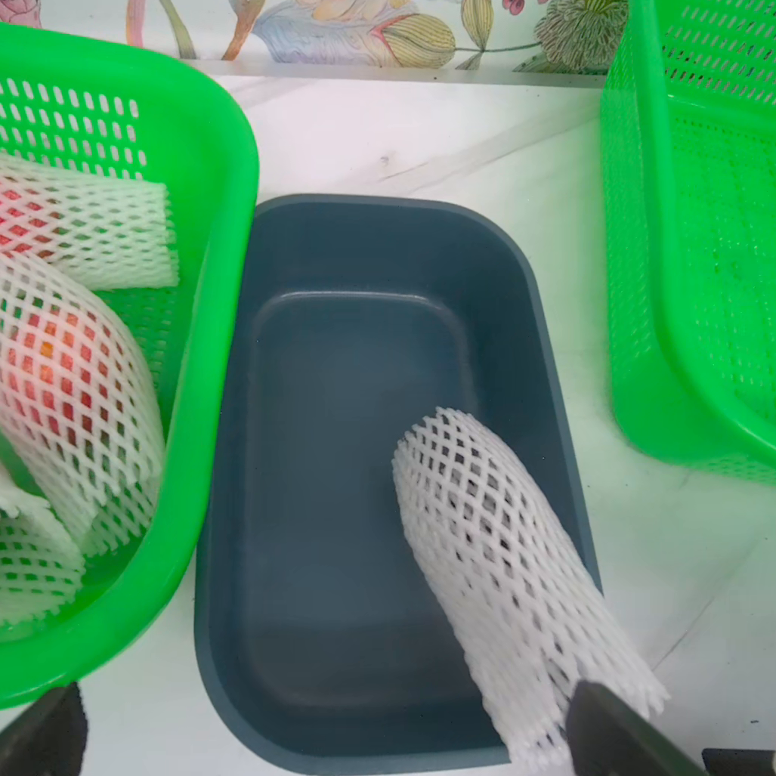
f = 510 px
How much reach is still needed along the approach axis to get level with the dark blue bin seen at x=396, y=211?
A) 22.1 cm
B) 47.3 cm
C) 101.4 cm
A)
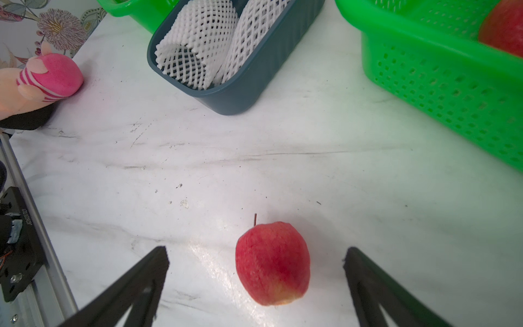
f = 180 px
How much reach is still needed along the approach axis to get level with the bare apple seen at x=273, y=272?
1.7 cm
